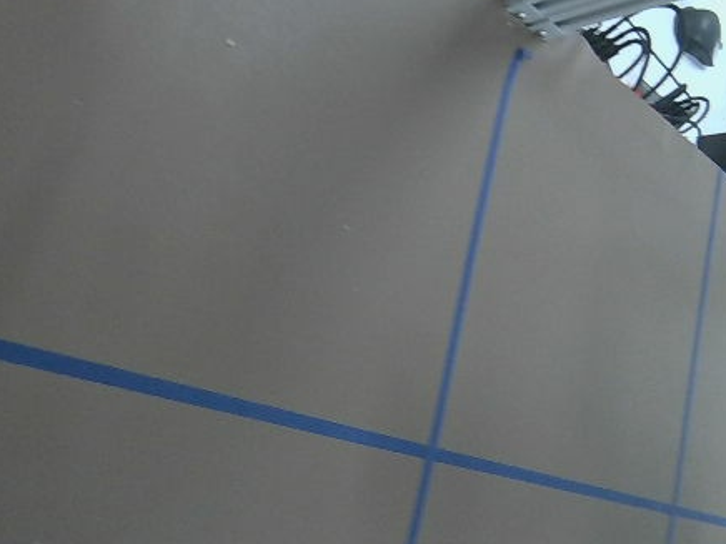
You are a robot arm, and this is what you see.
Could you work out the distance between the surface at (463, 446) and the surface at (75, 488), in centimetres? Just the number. 30.5
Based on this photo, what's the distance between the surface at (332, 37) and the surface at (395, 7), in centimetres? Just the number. 7.0
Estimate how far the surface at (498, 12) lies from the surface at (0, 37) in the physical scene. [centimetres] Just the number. 40.9
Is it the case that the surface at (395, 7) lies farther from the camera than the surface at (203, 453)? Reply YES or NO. YES
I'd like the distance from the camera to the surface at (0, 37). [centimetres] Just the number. 38.6
